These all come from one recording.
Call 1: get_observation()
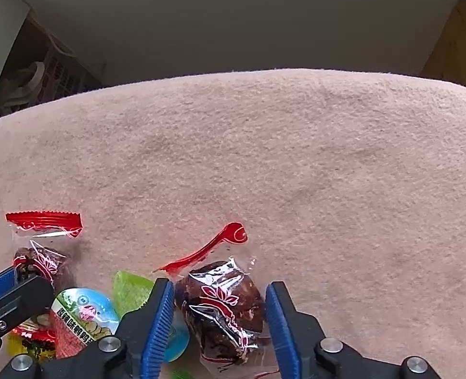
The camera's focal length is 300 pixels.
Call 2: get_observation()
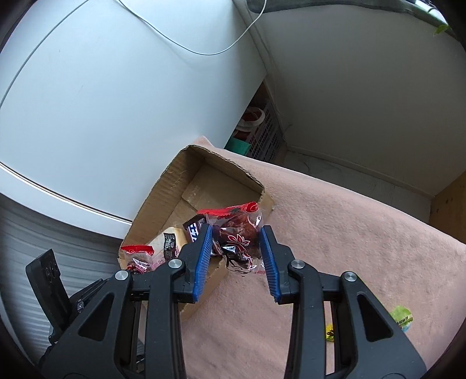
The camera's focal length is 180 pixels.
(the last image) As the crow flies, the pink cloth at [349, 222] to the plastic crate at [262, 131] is 591 millimeters.
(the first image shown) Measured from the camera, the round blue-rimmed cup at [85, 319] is 134 millimeters away.
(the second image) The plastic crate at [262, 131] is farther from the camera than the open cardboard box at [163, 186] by 427 millimeters.
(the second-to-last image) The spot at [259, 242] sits 141 millimeters from the camera.
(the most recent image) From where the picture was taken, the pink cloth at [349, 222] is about 199 millimeters away.
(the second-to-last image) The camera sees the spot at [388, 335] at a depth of 117 millimeters.
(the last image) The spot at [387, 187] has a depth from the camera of 729 millimeters.
